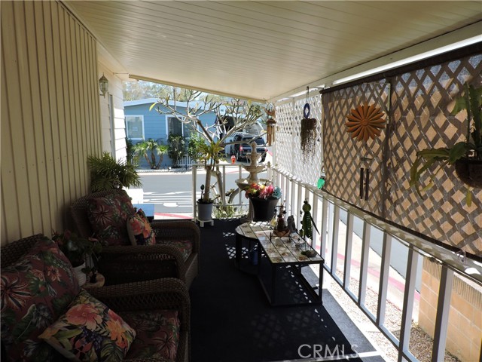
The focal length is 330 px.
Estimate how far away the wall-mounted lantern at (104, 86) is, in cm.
446.9
